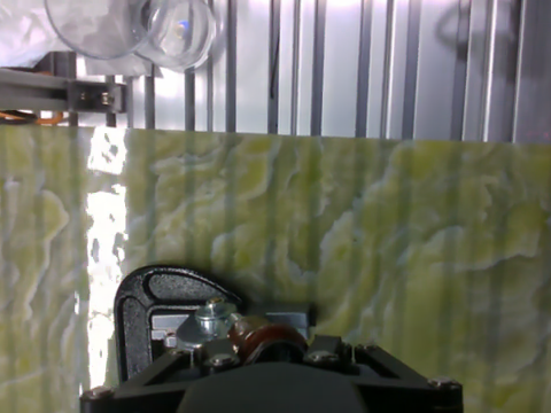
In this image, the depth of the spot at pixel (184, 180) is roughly 19.6 in.
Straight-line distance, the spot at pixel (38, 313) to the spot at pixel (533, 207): 19.3 in.
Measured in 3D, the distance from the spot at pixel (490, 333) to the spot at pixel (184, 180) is 12.2 in.
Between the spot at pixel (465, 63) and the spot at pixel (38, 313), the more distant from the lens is the spot at pixel (38, 313).
